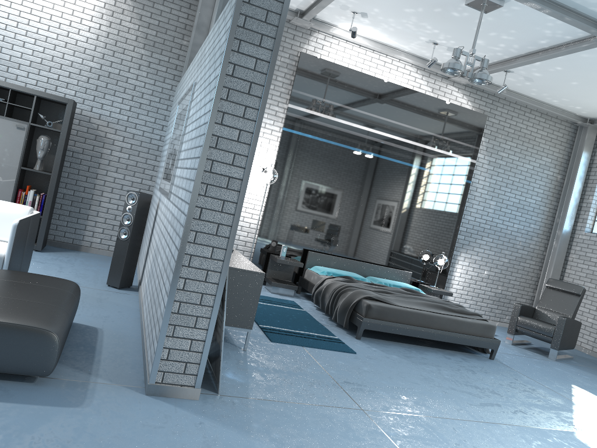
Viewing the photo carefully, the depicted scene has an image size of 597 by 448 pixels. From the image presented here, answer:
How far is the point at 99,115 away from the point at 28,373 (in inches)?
192

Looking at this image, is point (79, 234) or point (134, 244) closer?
point (134, 244)

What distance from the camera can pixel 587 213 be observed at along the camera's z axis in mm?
9179

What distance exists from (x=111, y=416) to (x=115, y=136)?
16.7 ft

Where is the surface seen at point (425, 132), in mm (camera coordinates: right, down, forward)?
(2059, -1475, 8359)

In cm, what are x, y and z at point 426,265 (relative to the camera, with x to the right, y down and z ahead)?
(214, 70, 863)

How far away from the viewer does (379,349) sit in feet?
18.2

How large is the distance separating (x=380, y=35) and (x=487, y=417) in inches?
218

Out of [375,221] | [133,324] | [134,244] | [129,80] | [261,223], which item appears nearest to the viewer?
[133,324]

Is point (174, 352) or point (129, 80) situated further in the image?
point (129, 80)

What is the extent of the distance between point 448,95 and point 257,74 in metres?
6.28

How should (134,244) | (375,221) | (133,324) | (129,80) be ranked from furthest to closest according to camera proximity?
(375,221) → (129,80) → (134,244) → (133,324)

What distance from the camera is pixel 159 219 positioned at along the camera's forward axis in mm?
5058

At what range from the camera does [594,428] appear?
4526 mm

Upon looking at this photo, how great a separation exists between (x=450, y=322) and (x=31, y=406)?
4.74 metres

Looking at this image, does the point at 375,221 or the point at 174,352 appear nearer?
the point at 174,352

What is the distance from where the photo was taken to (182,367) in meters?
3.12

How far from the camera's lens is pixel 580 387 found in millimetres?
5984

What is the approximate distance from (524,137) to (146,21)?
21.4ft

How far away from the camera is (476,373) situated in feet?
18.0

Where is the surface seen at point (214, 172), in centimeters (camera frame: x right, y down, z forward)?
(-49, -31, 306)

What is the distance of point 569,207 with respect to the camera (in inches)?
363

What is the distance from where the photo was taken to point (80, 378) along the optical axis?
3.08 m
